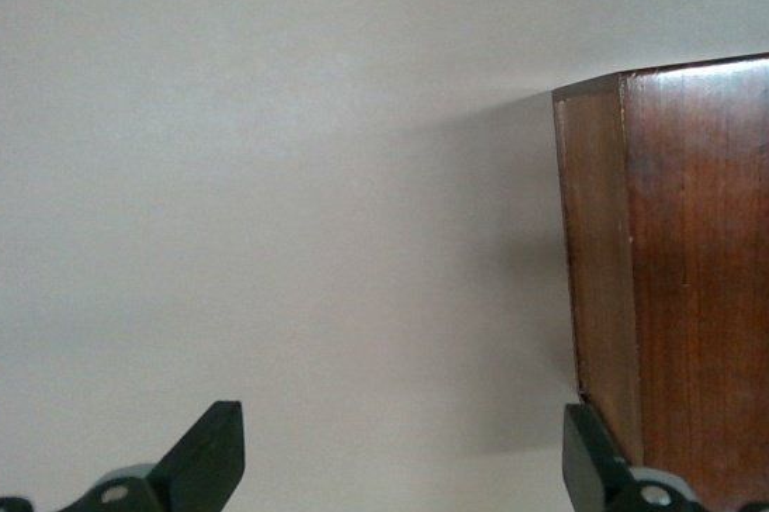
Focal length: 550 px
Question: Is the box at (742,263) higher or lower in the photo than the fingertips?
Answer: higher

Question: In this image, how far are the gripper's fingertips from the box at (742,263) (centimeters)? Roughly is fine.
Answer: 32cm

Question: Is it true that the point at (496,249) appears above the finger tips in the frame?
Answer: yes

